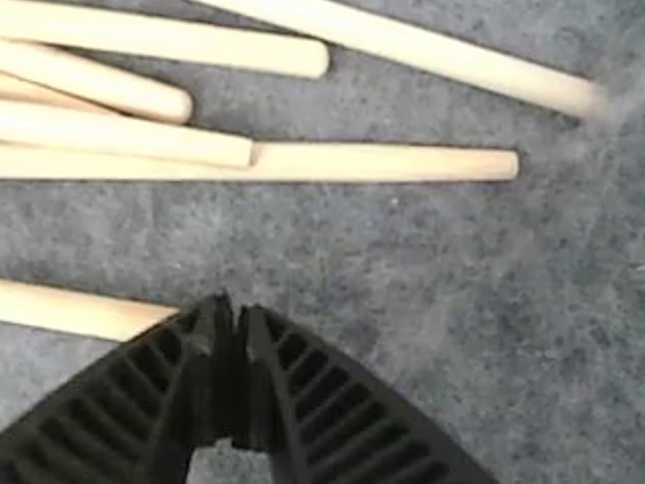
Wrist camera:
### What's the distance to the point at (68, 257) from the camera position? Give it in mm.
Roughly 133 mm from the viewpoint.

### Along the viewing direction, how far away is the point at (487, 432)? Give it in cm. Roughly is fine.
That's 14 cm.

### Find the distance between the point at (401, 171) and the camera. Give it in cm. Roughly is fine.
Its depth is about 14 cm.

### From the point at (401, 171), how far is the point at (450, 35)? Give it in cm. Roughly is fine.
~2 cm

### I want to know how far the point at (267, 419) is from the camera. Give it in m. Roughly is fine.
Maybe 0.12 m.

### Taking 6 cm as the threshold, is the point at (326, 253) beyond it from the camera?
yep

